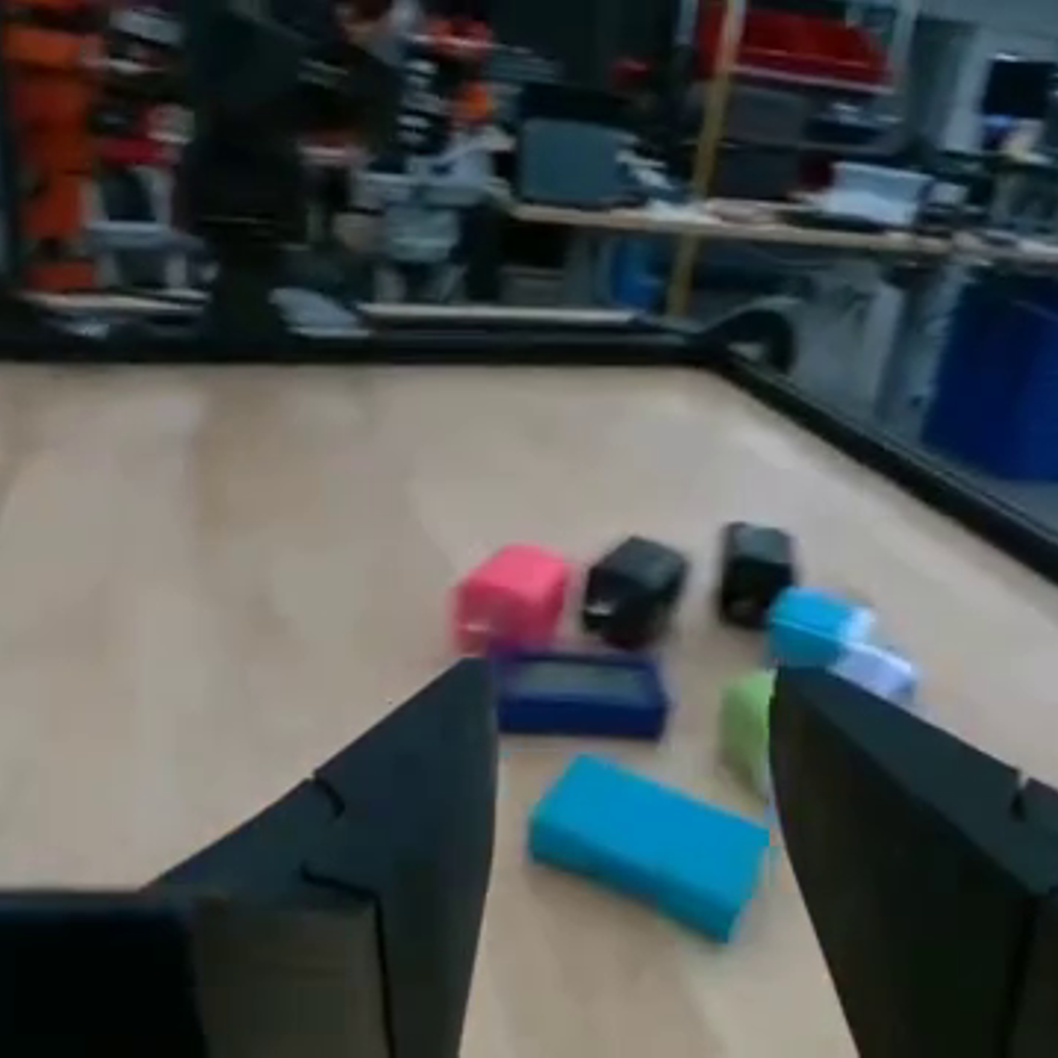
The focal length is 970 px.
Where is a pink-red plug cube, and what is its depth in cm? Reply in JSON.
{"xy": [511, 596], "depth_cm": 34.9}
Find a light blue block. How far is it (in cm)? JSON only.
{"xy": [623, 832], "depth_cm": 26.7}
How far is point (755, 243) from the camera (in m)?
2.446
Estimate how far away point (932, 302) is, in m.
3.101
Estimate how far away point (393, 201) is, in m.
2.245
